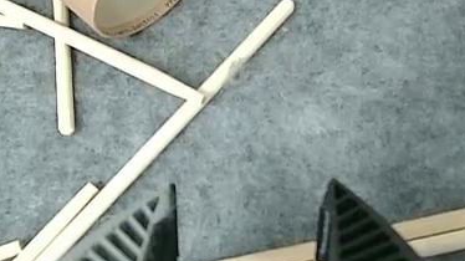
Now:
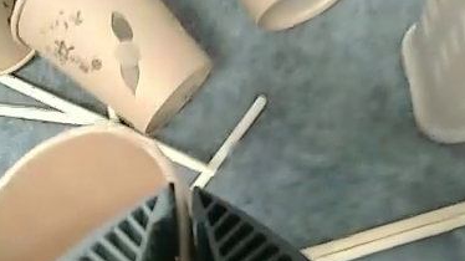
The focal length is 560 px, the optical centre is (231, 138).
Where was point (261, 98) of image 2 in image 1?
[285, 4]
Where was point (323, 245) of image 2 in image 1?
hidden
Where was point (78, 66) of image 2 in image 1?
out of view
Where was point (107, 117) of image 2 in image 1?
[52, 18]
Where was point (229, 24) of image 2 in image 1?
out of view
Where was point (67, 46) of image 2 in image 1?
out of view
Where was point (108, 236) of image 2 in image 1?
on the gripper
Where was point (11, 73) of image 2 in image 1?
out of view
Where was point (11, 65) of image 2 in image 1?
out of view
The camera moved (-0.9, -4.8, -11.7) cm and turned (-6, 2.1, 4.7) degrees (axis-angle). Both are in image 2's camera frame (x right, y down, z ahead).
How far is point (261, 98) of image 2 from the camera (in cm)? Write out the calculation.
Same point in image 1: (285, 4)
Lens distortion: small
Corrected for the turn = (285, 4) rotated by (6, -2.1, -4.7) degrees = (252, -63)
Parallax in y = -63 - 98 = -161 px
Pixels from centre = -63 - 138 = -201 px
Depth = (focal length * move down - pixels from centre * move ahead) / parallax = (560 * (-4.8) - (-201) * (-11.7)) / (-161) = (-2688 - 2351.7) / (-161) = -5039.7 / (-161) = 31.3 cm
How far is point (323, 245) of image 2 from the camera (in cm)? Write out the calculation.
Same point in image 1: hidden, so can't triangulate
Estimated depth: about 29.1 cm
